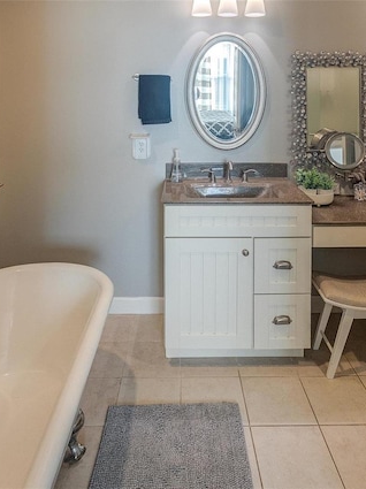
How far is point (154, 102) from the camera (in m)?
3.367
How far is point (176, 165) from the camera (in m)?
3.473
